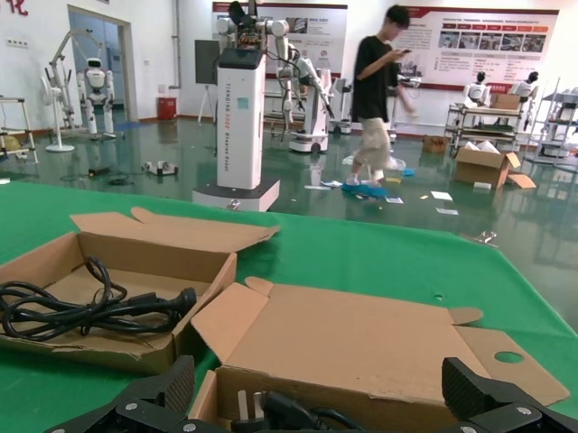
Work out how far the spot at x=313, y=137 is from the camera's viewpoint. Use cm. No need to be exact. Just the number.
581
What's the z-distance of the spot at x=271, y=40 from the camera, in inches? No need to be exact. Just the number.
105
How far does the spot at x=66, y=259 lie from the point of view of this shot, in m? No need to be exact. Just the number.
0.50
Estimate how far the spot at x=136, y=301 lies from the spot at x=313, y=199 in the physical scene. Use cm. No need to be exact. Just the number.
317
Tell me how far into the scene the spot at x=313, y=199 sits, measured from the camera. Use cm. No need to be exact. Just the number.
354
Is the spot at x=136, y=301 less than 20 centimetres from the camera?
nope
